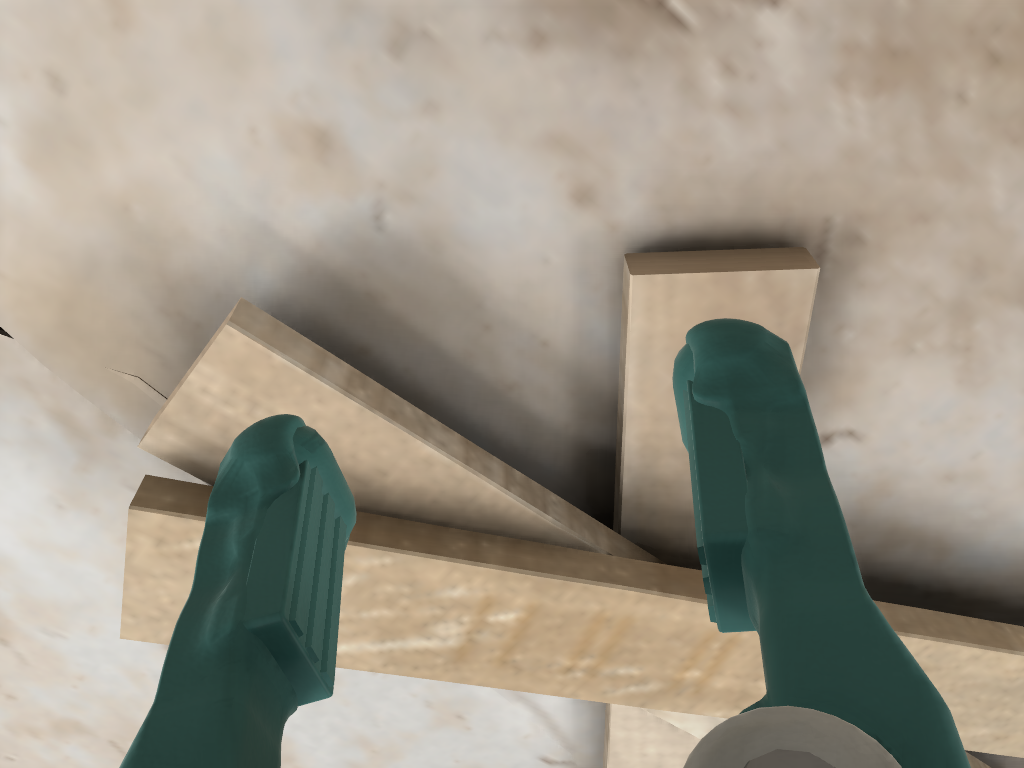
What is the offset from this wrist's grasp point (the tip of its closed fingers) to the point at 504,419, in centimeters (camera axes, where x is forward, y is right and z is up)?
(14.4, -0.1, -0.5)

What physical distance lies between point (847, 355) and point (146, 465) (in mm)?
240

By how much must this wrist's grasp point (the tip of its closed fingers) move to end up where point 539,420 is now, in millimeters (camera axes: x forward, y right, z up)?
(144, 10, -5)

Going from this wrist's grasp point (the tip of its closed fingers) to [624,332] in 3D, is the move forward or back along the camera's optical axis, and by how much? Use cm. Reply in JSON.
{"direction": "forward", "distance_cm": 11.5}

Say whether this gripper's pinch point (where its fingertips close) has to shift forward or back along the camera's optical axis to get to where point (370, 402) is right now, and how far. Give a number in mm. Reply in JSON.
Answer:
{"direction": "forward", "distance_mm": 100}

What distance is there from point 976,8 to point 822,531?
18.1 cm

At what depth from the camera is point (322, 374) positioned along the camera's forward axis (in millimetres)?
216

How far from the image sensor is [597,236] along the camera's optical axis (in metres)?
0.231

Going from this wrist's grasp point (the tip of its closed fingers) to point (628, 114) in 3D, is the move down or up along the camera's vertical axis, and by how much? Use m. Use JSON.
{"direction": "up", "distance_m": 0.080}

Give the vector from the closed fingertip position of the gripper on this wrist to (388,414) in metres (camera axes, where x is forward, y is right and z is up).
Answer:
(0.102, -0.034, -0.001)

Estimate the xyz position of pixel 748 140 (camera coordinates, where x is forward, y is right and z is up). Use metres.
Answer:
(0.216, 0.065, 0.066)

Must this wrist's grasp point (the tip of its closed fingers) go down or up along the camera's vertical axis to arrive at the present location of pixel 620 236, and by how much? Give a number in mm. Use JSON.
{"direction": "up", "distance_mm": 50}

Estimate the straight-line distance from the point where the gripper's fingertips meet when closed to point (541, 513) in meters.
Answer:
0.127

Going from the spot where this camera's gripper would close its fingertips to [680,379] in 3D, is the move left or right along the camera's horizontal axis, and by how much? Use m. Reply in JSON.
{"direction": "right", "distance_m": 0.024}

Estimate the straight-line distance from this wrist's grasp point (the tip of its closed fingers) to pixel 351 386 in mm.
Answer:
109

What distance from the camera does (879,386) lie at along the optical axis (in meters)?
0.260

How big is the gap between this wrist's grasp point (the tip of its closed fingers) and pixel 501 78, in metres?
0.122

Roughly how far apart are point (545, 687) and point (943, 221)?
0.190 metres

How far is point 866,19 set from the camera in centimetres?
20.0

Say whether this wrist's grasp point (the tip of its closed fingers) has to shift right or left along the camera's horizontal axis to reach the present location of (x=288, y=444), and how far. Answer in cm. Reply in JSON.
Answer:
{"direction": "left", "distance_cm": 3.1}
